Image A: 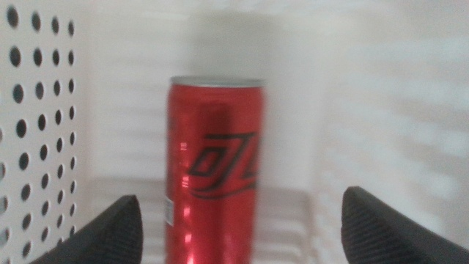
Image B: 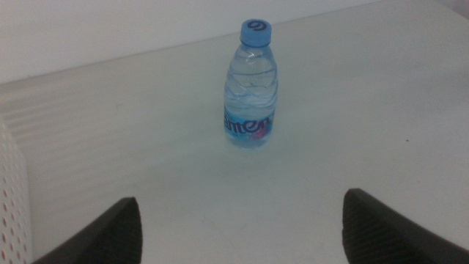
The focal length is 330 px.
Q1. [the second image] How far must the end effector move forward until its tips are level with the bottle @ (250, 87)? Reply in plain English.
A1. 10.3 in ahead.

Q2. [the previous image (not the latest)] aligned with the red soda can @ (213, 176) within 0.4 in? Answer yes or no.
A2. No.

